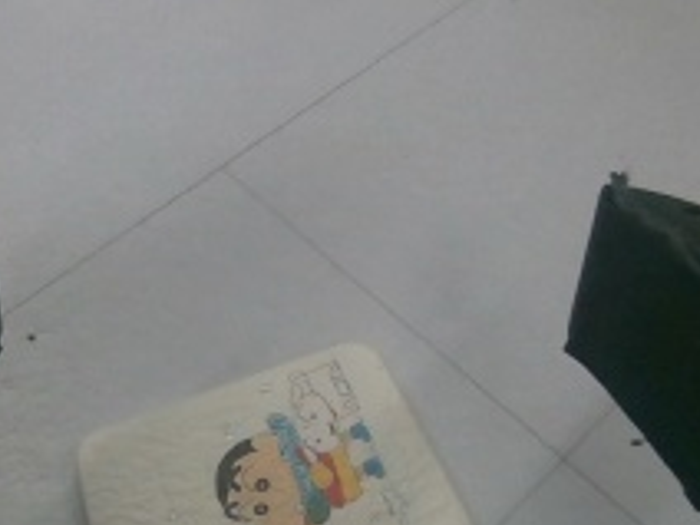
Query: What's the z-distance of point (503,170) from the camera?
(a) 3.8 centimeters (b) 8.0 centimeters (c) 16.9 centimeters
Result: (c) 16.9 centimeters
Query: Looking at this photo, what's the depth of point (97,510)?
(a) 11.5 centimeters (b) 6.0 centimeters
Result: (a) 11.5 centimeters
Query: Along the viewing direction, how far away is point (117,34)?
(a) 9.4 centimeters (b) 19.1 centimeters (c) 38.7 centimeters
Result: (b) 19.1 centimeters
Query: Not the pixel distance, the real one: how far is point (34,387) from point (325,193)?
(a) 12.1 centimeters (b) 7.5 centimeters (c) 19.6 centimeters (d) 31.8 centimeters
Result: (b) 7.5 centimeters
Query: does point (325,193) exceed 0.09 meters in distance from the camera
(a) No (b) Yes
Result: (b) Yes
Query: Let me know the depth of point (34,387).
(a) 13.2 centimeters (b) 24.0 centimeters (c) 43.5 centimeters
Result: (a) 13.2 centimeters
